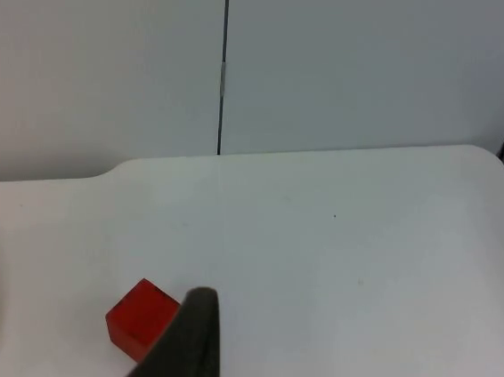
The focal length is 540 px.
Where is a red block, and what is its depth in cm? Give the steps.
Location: (141, 316)
Edges: (117, 346), (159, 290)
Apparent size = √((159 − 117)² + (346 − 290)²) = 70 px
Real size ≈ 6.4 cm
Depth = focal length × real size ÷ apparent size = 540 × 6.4 ÷ 70 = 49.4 cm
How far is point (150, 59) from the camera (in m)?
0.57
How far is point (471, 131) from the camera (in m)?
0.73
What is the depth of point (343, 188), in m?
0.68
